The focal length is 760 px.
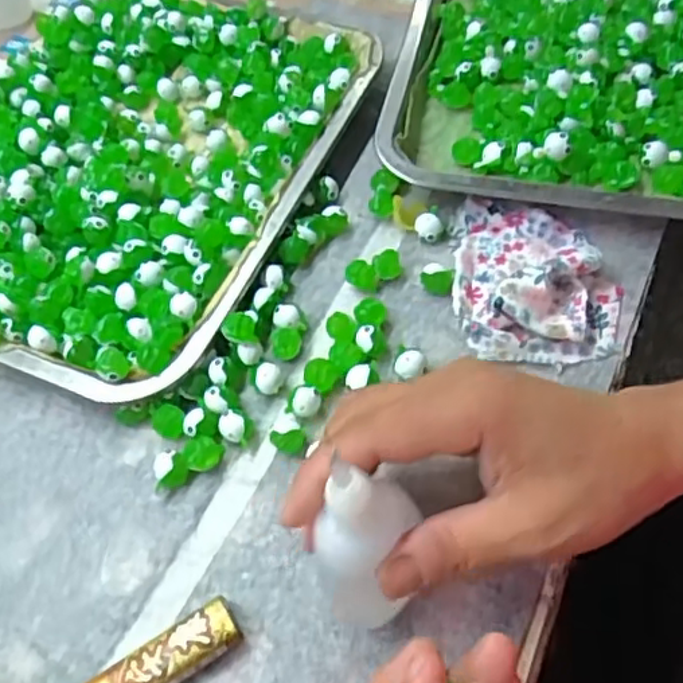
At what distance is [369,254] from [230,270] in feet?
0.249

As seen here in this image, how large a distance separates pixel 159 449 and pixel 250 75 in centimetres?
24.7

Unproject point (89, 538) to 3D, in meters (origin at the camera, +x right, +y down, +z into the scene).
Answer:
(-0.111, 0.086, 0.336)

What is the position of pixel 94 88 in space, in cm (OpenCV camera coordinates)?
(-16.4, -16.8, 48.5)

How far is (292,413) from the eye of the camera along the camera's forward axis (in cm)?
35.2

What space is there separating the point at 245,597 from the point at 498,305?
0.567ft

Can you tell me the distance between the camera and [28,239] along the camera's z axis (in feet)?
1.302

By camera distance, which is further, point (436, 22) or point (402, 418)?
point (436, 22)

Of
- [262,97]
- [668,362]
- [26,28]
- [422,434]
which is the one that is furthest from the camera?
[668,362]

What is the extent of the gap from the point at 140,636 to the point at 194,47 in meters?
0.360

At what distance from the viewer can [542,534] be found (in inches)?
10.08

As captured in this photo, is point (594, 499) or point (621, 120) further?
point (621, 120)

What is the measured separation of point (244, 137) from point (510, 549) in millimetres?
295

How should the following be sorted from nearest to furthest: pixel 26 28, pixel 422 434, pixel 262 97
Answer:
pixel 422 434, pixel 262 97, pixel 26 28

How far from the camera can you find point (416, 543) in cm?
26.4

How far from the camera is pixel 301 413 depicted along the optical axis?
1.159 feet

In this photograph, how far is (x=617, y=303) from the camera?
37.5 centimetres

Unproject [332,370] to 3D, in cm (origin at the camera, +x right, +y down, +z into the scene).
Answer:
(-0.5, 1.3, 36.2)

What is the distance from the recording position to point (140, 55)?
1.581 ft

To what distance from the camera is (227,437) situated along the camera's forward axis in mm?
350

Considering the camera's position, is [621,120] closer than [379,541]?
No

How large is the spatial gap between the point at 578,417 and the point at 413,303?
13.5cm

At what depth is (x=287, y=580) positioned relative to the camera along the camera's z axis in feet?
1.052
